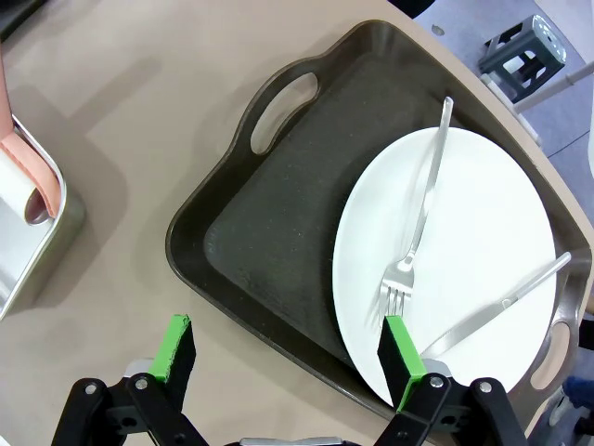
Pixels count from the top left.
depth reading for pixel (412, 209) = 26.0 centimetres.
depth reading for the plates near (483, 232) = 27.6 centimetres.
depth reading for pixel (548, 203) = 30.4 centimetres.
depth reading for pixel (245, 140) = 24.0 centimetres.
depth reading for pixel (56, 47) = 22.3 centimetres.
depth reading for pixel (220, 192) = 23.5 centimetres.
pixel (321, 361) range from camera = 23.5 centimetres.
